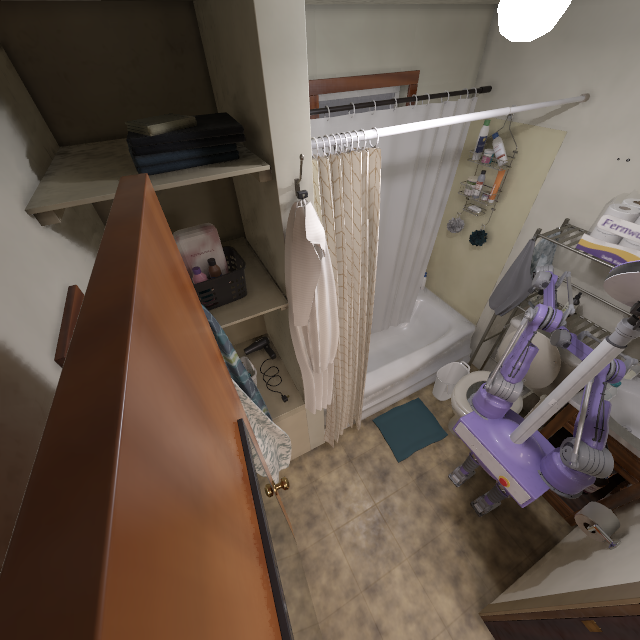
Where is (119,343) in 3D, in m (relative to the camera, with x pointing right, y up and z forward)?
(-0.120, -0.014, 0.175)

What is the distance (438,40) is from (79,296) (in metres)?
2.059

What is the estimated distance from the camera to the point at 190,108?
1.151 metres

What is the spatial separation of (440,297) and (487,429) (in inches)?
62.60

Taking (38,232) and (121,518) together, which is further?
(38,232)

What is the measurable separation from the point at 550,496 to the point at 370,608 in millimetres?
1265

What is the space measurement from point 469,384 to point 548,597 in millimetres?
1114

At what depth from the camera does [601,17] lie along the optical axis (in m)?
1.265

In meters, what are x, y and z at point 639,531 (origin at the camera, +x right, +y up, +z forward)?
(1.167, -0.773, 1.075)

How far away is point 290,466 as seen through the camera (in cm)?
205.6

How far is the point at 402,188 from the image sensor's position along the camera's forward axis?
74.91 inches

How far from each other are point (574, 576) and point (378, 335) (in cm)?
192.8

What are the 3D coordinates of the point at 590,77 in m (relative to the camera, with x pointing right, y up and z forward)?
(1.247, 1.118, 1.356)

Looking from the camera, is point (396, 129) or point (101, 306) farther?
point (396, 129)

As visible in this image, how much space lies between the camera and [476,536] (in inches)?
68.40

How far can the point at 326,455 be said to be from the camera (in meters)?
2.103

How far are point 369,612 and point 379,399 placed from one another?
3.873 ft

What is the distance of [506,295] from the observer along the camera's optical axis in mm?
1777

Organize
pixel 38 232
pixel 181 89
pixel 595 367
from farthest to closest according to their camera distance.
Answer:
pixel 181 89, pixel 595 367, pixel 38 232

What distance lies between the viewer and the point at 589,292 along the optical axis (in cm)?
161.2

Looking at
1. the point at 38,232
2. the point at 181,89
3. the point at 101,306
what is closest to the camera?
the point at 101,306

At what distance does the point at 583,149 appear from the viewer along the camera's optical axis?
1464mm

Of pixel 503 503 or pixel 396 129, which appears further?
pixel 503 503
